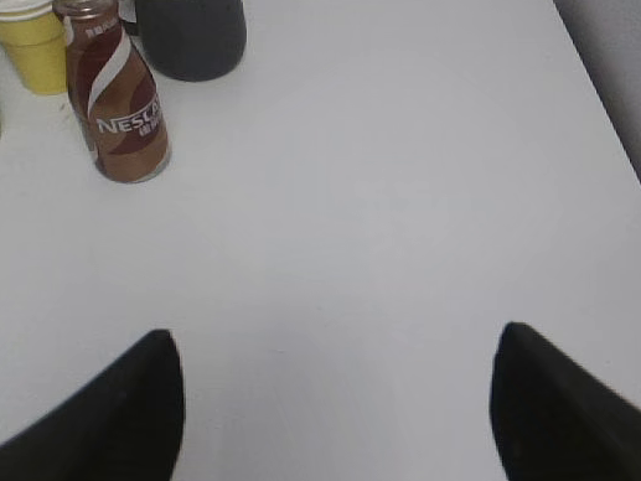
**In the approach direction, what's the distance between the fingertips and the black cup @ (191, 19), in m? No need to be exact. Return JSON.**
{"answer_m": 0.41}

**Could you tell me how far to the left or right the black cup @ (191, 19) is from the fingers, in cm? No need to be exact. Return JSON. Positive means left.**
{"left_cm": 11}

